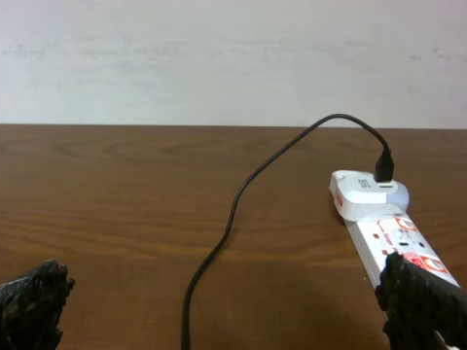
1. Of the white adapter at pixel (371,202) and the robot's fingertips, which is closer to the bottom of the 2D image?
the robot's fingertips
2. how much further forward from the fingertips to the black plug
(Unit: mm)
230 millimetres
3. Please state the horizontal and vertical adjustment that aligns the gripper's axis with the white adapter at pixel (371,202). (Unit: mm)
right 156 millimetres; down 89 millimetres
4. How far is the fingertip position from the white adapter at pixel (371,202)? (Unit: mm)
275 millimetres
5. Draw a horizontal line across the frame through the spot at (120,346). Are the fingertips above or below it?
above
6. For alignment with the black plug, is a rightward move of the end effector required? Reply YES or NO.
YES
